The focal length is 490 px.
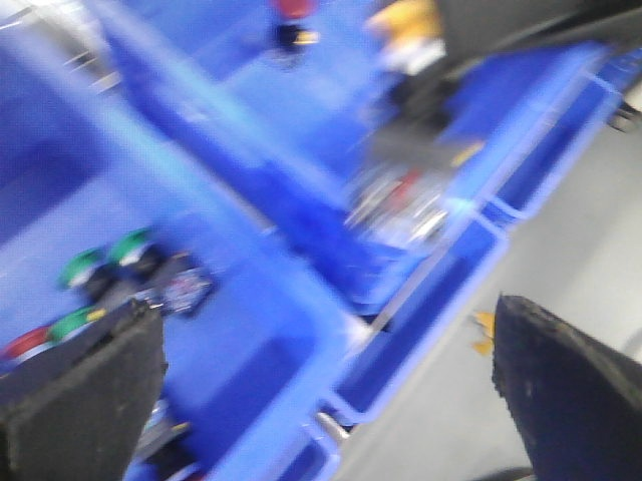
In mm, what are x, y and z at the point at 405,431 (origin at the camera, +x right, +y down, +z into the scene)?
(178, 448, 1054)

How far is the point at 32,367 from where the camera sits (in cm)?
8.2

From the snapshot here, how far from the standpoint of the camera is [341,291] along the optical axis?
390mm

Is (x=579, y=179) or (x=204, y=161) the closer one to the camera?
(x=204, y=161)

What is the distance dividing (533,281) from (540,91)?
1.118 metres

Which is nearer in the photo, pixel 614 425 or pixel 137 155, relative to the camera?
pixel 614 425

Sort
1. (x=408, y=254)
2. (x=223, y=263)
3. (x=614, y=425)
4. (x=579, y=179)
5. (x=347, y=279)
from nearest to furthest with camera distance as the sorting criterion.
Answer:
1. (x=614, y=425)
2. (x=408, y=254)
3. (x=223, y=263)
4. (x=347, y=279)
5. (x=579, y=179)

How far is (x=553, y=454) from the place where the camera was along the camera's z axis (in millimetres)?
91

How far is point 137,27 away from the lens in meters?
0.312

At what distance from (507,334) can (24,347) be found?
0.349 metres

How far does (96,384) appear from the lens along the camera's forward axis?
0.087 metres

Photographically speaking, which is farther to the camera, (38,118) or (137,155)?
(38,118)

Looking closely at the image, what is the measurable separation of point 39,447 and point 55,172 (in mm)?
417

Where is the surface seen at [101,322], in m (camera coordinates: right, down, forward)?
(-0.044, 0.020, 0.099)

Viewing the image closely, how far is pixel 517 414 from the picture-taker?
0.105 m

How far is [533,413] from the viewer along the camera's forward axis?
98 mm

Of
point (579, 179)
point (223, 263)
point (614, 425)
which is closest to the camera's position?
point (614, 425)

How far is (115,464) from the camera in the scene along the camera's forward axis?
0.095 metres

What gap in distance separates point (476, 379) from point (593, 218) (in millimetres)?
665

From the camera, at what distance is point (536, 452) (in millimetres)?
97

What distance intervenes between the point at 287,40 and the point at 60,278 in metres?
0.304

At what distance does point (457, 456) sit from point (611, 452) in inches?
42.84

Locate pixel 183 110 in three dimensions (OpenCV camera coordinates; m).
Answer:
(-0.090, -0.071, 0.322)
